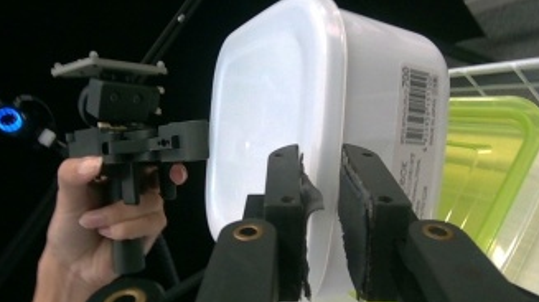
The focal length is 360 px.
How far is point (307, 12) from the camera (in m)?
0.117
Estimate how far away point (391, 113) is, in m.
0.137
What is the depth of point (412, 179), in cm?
15.2
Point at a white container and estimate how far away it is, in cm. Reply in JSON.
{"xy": [325, 73], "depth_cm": 10.7}
